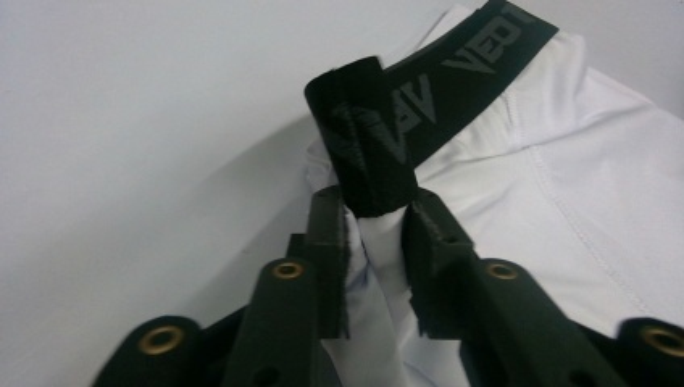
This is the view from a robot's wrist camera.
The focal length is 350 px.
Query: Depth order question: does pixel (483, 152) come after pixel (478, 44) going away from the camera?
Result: no
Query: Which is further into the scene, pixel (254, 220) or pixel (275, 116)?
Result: Farther: pixel (275, 116)
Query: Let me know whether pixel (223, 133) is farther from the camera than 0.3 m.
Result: no
